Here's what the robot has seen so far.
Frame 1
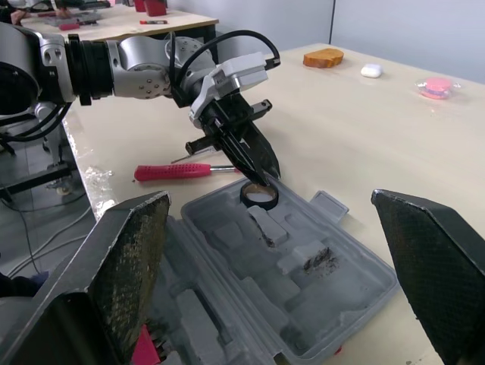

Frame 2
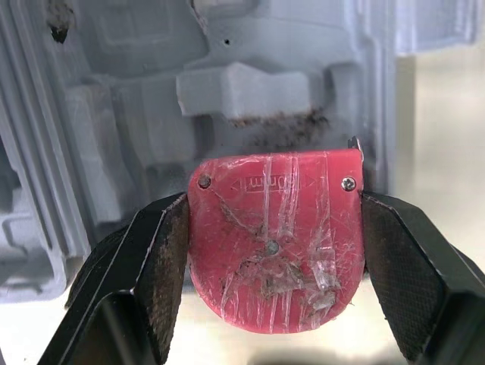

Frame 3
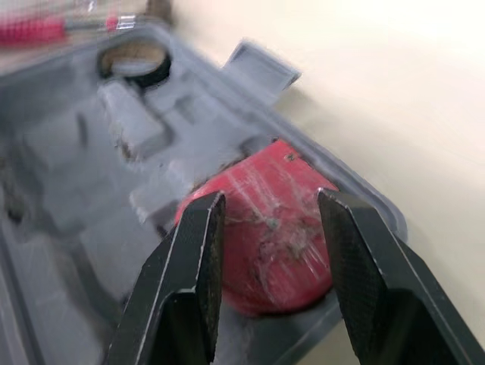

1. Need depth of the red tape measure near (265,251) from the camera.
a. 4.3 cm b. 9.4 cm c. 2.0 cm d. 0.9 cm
b
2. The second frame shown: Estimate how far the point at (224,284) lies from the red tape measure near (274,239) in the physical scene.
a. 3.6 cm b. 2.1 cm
b
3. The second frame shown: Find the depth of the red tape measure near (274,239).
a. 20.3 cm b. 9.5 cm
b
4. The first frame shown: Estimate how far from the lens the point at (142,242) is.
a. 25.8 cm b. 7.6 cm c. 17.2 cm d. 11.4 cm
b
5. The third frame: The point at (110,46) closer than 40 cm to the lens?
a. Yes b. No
a
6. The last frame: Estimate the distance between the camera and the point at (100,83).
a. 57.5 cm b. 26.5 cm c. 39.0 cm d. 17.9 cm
d
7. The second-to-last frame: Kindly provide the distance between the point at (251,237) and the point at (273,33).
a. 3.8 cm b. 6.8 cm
b
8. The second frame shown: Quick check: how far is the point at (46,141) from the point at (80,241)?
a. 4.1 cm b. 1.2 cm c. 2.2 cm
a
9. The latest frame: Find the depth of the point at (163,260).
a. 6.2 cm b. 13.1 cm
a
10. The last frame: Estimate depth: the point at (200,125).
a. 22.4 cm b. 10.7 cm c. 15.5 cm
c
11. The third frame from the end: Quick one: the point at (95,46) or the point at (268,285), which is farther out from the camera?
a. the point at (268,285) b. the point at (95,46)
b
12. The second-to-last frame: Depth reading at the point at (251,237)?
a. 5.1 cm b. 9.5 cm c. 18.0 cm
b
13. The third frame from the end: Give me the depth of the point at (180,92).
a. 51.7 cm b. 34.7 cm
b
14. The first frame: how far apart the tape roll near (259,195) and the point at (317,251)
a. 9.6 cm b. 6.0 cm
a
